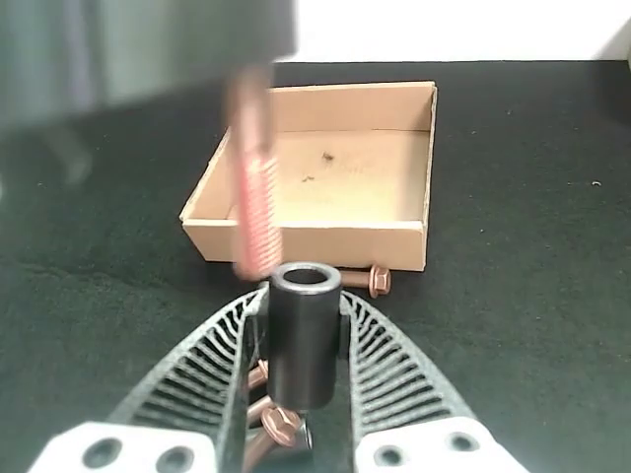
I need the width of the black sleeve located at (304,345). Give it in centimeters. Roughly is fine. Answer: 2 centimeters
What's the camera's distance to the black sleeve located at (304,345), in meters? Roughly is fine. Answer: 0.12 meters
